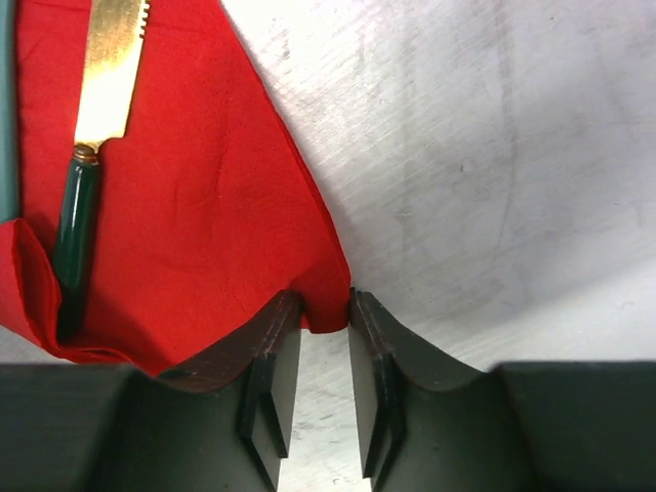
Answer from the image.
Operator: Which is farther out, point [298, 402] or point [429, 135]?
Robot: Point [298, 402]
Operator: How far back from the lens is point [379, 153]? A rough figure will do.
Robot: 0.13 meters
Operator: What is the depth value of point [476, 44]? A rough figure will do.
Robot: 0.11 meters
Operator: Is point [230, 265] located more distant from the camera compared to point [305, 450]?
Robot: No
